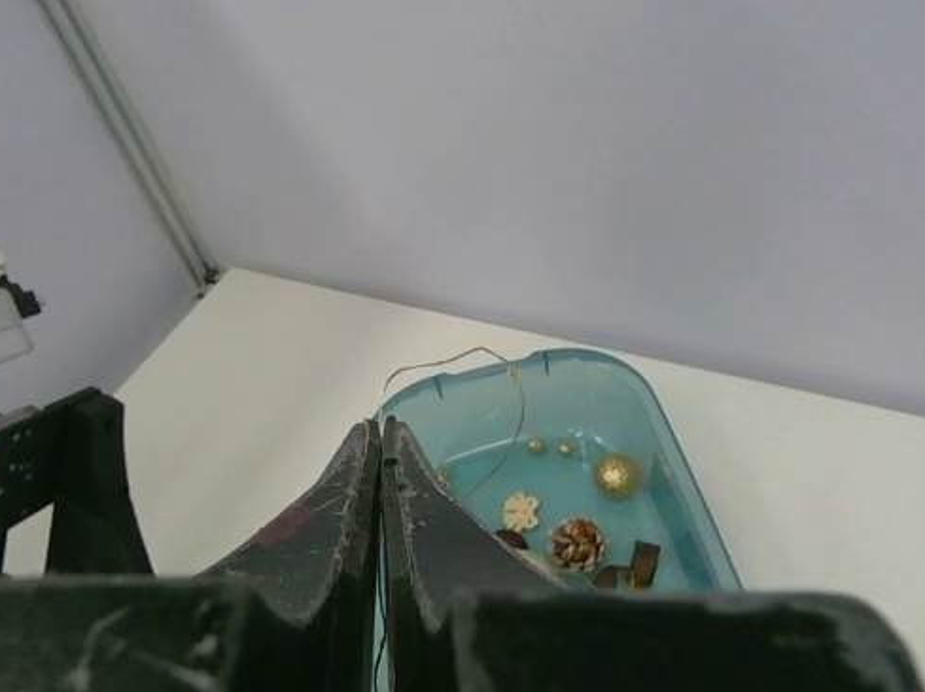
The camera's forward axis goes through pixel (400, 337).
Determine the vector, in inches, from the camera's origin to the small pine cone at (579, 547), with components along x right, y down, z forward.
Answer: 5.5, 6.5, 22.7
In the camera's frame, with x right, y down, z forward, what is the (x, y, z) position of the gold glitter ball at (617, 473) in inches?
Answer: 7.2, 4.5, 24.5
